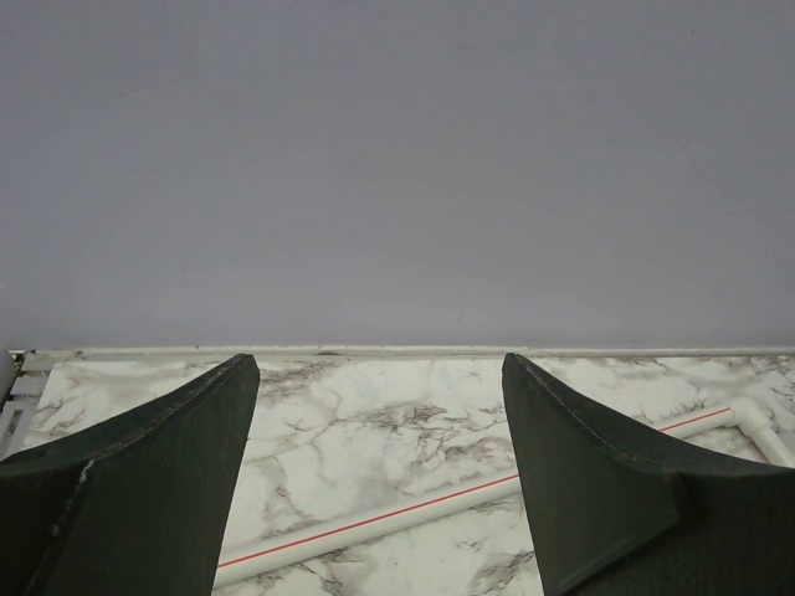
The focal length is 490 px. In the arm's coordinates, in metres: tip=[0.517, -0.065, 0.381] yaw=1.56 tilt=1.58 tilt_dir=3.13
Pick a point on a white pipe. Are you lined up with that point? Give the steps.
White pipe: pixel (302, 545)
Spot straight below the gripper: (319, 594)
Offset right in the image ≈ -0.019 m
Offset up in the image ≈ 0.038 m
Image right, in the arm's axes = (cos(yaw), sin(yaw)) = (cos(1.56), sin(1.56)) = (0.011, 1.000)
Image up, in the arm's axes = (-sin(yaw), cos(yaw)) = (-1.000, 0.011)
Move = offset right * image right + offset up * image up = -0.019 * (0.011, 1.000) + 0.038 * (-1.000, 0.011) = (-0.038, -0.019) m
Goal = tip + move = (0.517, -0.065) + (-0.038, -0.019) = (0.479, -0.084) m
Distance to move = sqrt((-0.038)^2 + (-0.019)^2) = 0.042 m
Lined up (within 0.02 m)? 0.042 >= 0.02, so no
